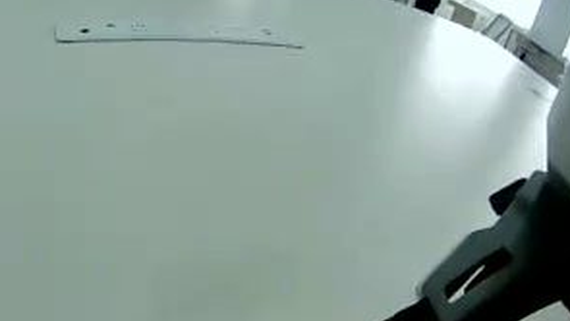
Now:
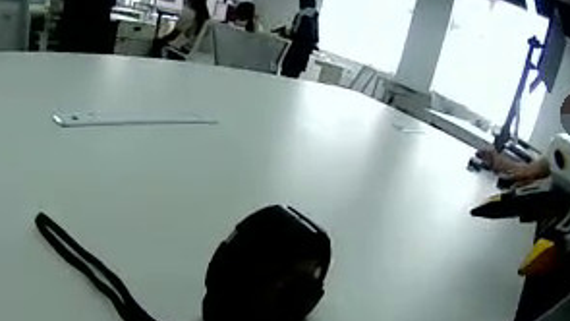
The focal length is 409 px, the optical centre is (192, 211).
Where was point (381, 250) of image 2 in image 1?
hidden
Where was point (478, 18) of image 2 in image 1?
out of view
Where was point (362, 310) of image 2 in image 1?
out of view
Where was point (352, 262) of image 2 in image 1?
out of view
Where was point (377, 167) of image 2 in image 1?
[509, 143]
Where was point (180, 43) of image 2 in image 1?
out of view
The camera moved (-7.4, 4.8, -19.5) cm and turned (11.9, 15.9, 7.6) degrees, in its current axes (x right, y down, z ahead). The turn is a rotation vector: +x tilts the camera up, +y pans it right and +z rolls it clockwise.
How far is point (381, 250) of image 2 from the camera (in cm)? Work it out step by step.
Same point in image 1: hidden, so can't triangulate
Depth ≈ 43.0 cm
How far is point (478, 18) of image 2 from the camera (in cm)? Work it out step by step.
Same point in image 1: out of view, so can't triangulate
Depth ≈ 416.3 cm
